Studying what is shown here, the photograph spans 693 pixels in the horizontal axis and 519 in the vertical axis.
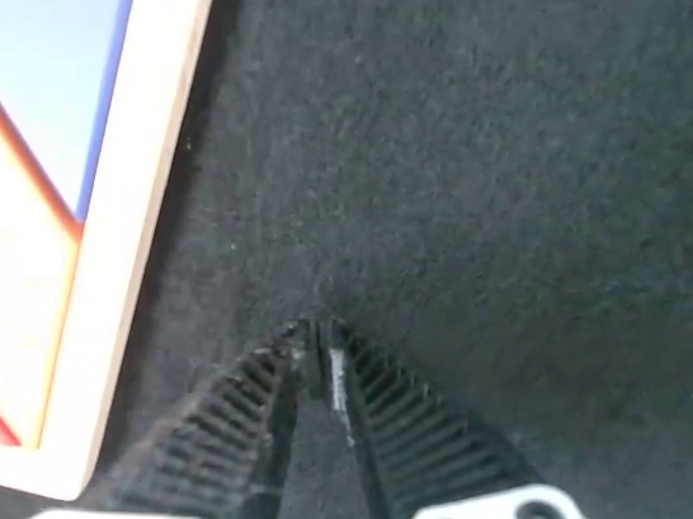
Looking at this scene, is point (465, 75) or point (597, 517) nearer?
point (465, 75)

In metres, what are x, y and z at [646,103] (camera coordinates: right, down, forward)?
(0.057, -0.030, 0.109)

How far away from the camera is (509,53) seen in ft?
0.348

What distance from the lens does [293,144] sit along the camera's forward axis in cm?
11.1

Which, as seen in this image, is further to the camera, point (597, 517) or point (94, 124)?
point (597, 517)

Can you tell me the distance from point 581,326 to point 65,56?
11.4 cm

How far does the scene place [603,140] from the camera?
0.362 ft

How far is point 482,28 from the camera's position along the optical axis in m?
0.105

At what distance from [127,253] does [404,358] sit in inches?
2.41

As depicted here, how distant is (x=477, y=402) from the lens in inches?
5.02

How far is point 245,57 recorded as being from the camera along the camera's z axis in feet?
0.350

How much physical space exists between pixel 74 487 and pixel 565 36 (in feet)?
0.462

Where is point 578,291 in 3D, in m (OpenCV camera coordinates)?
(0.048, 0.007, 0.120)

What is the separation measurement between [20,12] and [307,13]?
0.167ft

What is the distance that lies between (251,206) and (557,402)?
7.9cm

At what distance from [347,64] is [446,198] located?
3.2 centimetres

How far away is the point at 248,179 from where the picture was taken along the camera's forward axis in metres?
0.113

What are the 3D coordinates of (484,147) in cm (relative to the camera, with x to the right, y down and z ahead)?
(2.7, -2.2, 11.1)

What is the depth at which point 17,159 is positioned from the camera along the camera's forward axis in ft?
0.365

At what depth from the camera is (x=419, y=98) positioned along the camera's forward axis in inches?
4.28
